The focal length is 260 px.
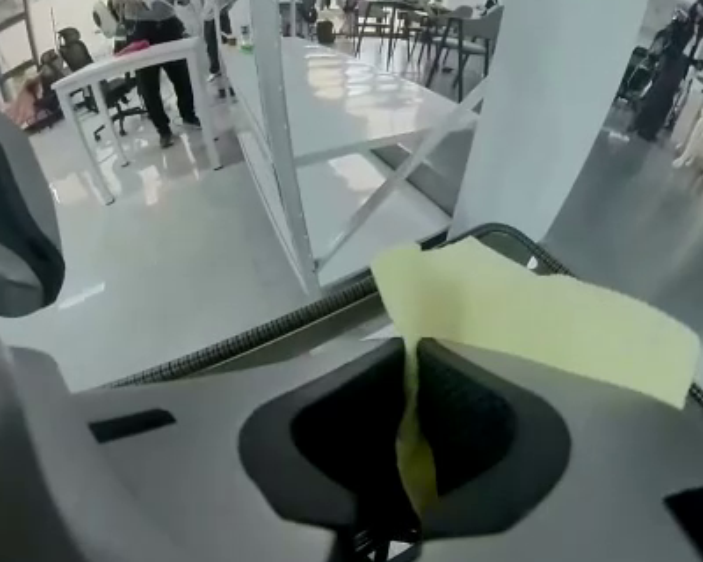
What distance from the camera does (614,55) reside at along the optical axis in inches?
9.01

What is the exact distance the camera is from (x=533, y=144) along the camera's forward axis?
0.407 metres

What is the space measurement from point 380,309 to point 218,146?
2016 mm

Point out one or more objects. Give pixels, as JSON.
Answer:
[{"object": "cloth", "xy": [536, 320]}]

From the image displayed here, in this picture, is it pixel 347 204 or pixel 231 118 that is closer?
pixel 347 204

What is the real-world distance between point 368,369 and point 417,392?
1.30 inches

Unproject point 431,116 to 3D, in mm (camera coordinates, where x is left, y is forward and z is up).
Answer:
(-199, 579, 428)

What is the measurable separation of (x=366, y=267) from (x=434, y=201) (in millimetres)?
444

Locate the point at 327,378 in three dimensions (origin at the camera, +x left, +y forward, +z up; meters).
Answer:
(0.008, 0.083, -0.030)

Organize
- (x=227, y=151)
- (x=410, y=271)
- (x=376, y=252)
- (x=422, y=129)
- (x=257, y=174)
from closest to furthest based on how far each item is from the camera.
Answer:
(x=410, y=271), (x=422, y=129), (x=376, y=252), (x=257, y=174), (x=227, y=151)

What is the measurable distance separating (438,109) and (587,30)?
445mm

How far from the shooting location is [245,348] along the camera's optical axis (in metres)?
0.215

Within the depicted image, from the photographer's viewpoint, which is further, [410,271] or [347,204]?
[347,204]

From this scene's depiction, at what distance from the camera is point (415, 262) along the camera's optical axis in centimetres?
12.6

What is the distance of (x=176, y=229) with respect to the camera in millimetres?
1284

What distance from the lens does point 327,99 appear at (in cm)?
65.7

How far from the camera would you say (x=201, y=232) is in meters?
1.263

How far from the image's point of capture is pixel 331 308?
233mm
